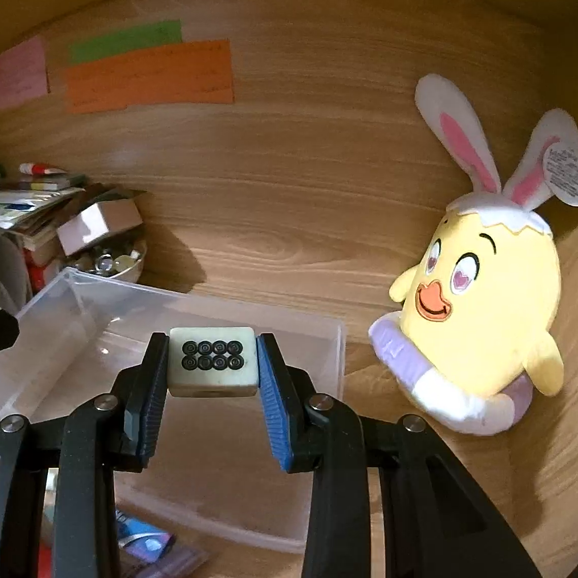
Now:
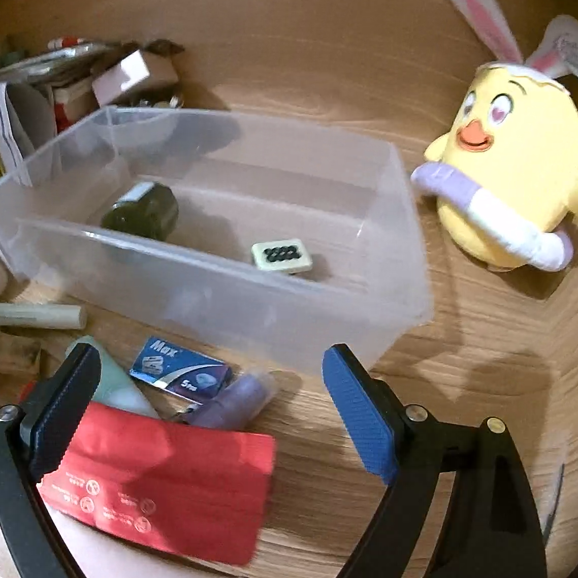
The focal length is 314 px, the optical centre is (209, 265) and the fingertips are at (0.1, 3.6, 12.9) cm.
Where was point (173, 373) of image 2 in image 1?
[127, 537]
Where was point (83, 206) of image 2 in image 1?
[56, 361]
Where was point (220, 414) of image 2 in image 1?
[159, 575]
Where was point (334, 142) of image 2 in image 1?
[285, 322]
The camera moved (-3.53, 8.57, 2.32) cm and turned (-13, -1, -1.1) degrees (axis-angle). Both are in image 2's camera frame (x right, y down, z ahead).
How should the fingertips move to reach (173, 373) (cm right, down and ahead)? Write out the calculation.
In image 1: (127, 537)
Lens distortion: too large to triangulate
Estimated depth: about 16.0 cm
Right of the camera: about -2.0 cm
Down from the camera: about 5.7 cm
Offset = (right, down, depth) - fingertips = (-2.0, 5.7, 16.0) - (0.1, 3.6, 12.9) = (-2.1, 2.1, 3.1) cm
Between the fingers? no
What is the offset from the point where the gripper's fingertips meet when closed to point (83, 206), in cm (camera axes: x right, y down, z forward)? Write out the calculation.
In image 1: (56, 361)
Lens distortion: too large to triangulate
Estimated depth: about 26.3 cm
Right of the camera: about -11.4 cm
Down from the camera: about -5.4 cm
Offset = (right, down, depth) - fingertips = (-11.4, -5.4, 26.3) - (0.1, 3.6, 12.9) = (-11.5, -9.0, 13.4) cm
Between the fingers? no
